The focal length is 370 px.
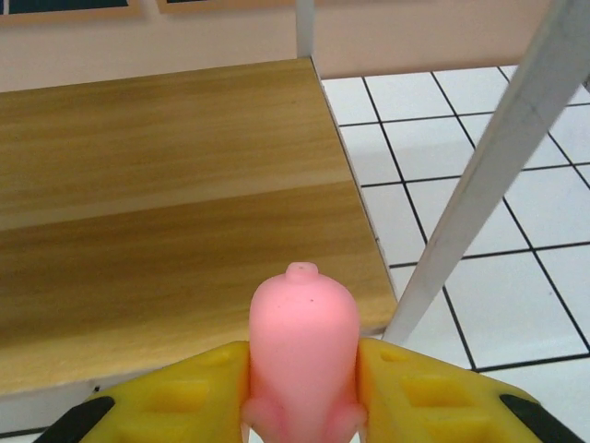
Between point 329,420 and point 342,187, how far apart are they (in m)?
0.12

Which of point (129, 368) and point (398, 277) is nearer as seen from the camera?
point (129, 368)

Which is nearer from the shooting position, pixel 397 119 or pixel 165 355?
pixel 165 355

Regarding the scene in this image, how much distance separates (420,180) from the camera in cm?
40.3

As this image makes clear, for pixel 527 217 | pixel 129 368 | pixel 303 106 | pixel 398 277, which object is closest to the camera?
pixel 129 368

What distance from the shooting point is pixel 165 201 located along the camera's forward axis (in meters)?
0.18

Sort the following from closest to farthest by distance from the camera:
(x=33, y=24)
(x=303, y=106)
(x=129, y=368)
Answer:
(x=129, y=368)
(x=303, y=106)
(x=33, y=24)

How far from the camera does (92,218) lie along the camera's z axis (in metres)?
0.18

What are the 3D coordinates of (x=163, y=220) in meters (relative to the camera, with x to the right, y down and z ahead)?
(-0.064, -0.003, 0.178)

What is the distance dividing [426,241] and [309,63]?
8.07 inches

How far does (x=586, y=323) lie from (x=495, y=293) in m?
0.07

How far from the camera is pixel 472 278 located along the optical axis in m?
0.34

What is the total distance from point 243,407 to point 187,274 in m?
0.09

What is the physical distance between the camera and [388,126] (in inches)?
17.81

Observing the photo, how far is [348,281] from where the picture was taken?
0.16 metres

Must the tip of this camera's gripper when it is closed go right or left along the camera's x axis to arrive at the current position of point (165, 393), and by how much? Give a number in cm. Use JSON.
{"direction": "left", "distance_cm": 2.7}

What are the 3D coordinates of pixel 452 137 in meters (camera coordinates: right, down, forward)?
(0.192, -0.107, 0.441)

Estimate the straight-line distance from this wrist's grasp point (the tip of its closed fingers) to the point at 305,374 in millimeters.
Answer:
12

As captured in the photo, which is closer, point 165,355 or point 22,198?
point 165,355

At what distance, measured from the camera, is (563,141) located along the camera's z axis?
0.43 m

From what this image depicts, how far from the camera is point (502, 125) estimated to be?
0.203 ft

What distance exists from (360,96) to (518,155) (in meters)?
0.45

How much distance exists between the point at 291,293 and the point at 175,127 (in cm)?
16.5

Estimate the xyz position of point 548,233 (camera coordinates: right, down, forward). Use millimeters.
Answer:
(255, 9, 361)

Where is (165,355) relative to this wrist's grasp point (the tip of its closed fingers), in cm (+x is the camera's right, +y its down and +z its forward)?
(-5.2, 1.6, 4.8)

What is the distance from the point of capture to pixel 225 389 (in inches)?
2.59

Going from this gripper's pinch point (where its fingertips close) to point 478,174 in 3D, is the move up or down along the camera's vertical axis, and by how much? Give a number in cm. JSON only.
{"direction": "up", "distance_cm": 4.4}
